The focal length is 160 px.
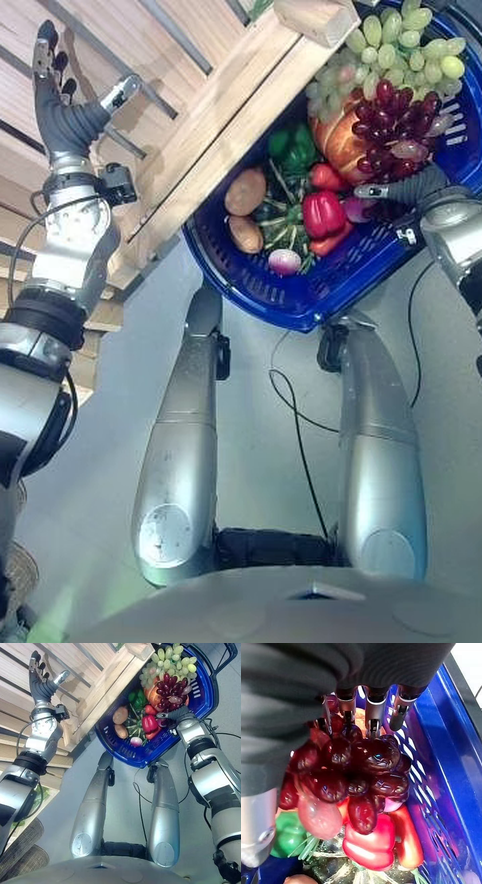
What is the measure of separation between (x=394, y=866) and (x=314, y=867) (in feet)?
0.470

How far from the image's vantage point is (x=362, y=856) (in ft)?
0.716

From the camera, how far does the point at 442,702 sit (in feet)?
0.477

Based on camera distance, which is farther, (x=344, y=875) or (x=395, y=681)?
(x=344, y=875)

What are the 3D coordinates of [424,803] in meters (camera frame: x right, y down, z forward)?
(0.080, 0.052, 0.202)

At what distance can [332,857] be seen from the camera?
279 mm

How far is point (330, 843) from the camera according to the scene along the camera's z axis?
275 millimetres

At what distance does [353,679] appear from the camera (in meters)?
0.074

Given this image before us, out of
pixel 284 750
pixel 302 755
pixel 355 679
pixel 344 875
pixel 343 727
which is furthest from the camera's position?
pixel 344 875

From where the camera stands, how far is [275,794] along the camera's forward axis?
2.52 inches

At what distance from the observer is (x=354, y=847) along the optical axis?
224mm

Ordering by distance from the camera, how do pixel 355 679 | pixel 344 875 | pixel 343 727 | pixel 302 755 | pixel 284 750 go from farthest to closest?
pixel 344 875, pixel 343 727, pixel 302 755, pixel 355 679, pixel 284 750

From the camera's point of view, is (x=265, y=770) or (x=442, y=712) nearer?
(x=265, y=770)

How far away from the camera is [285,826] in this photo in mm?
238

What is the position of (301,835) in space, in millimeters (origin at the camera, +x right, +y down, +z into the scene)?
(-93, 112, 240)

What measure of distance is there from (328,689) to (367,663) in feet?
0.067

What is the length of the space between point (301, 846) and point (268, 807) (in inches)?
8.73

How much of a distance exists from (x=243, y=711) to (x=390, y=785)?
92 millimetres

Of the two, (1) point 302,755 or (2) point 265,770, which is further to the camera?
(1) point 302,755

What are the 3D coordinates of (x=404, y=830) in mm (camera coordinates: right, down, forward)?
(69, 108, 255)

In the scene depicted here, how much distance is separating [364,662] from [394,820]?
0.238 meters

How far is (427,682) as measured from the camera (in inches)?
3.33
